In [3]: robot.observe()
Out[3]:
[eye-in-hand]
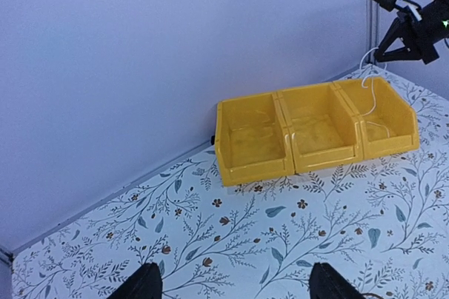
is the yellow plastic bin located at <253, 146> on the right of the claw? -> Yes
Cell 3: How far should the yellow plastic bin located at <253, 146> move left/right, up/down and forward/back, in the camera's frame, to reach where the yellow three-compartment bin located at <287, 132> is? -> 5 cm to the right / 2 cm up / 10 cm back
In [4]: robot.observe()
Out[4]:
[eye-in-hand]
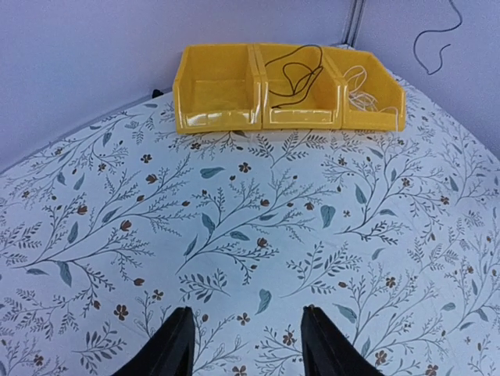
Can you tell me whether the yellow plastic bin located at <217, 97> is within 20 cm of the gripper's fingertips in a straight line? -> No
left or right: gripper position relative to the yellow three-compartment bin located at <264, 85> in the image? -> Left
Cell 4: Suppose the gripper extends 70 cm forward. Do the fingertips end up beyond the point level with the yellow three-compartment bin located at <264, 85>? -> Yes
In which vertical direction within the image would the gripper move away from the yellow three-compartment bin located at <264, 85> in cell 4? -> Down
